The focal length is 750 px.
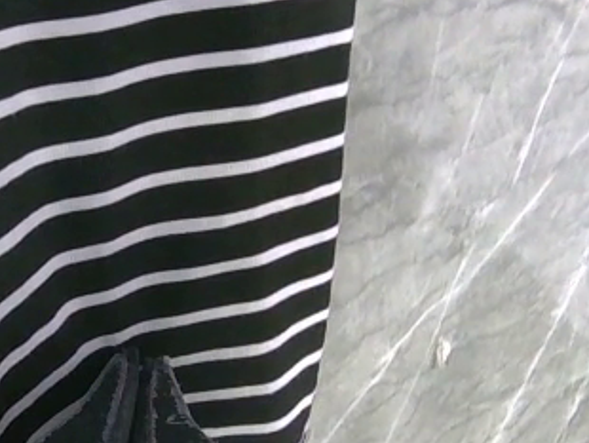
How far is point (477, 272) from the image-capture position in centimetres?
20.7

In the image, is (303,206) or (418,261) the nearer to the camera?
(303,206)

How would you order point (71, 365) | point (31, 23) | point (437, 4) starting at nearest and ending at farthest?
point (31, 23) < point (71, 365) < point (437, 4)

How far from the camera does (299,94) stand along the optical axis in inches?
5.63

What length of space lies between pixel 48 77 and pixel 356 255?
3.39 inches

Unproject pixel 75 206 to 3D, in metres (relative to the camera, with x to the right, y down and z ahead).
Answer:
(-0.039, -0.003, 0.128)

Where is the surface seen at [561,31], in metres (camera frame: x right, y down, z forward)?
(0.062, -0.045, 0.193)

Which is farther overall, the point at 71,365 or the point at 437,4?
the point at 437,4

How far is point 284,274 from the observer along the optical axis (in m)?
0.15

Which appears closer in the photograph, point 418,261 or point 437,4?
point 437,4

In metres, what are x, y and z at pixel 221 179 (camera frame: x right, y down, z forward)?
(-0.014, -0.008, 0.140)

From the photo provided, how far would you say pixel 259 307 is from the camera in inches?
5.97

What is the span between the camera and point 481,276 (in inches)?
8.20

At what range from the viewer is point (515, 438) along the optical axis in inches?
9.86

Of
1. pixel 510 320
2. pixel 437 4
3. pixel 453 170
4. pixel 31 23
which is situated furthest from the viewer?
pixel 510 320

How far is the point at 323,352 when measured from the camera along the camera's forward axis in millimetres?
182

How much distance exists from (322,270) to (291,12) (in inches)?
2.13

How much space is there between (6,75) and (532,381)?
19.1 cm

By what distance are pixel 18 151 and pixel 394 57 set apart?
0.273 ft

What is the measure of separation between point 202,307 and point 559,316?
0.14 m

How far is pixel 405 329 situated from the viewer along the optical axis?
0.648 feet

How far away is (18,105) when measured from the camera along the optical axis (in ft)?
0.38
